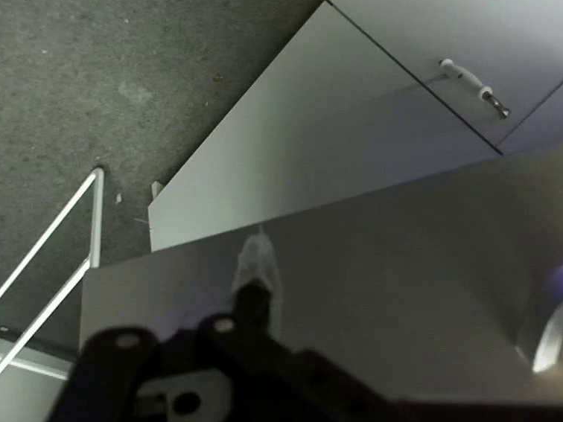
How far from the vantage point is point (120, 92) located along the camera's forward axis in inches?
46.66

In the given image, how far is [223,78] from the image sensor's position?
1.210m

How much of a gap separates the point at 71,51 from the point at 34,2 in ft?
0.343

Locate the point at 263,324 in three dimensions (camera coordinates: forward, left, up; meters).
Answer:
(0.126, 0.004, -0.026)

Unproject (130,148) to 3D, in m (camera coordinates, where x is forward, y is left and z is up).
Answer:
(1.263, 0.341, 0.141)

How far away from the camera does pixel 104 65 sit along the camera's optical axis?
1.147 metres

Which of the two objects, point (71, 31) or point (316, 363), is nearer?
point (316, 363)

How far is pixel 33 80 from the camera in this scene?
113.9 cm

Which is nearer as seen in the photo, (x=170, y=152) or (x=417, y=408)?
(x=417, y=408)

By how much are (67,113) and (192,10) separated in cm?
34.6

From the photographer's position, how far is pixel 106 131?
1229 millimetres

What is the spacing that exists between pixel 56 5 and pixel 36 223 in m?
0.516

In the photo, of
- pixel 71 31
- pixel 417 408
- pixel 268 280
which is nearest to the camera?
pixel 417 408

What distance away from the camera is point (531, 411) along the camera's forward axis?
0.091 meters

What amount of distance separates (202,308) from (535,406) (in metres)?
0.104

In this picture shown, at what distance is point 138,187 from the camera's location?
4.352 feet

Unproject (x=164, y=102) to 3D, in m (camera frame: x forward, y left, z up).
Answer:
(1.218, 0.255, 0.238)

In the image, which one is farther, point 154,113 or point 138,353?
point 154,113

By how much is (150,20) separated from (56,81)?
232mm

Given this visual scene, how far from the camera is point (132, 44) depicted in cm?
113.6

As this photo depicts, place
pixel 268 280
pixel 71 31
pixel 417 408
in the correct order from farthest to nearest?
1. pixel 71 31
2. pixel 268 280
3. pixel 417 408

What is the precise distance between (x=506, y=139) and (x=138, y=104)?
852 millimetres

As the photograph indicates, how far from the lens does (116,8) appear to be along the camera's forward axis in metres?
1.092
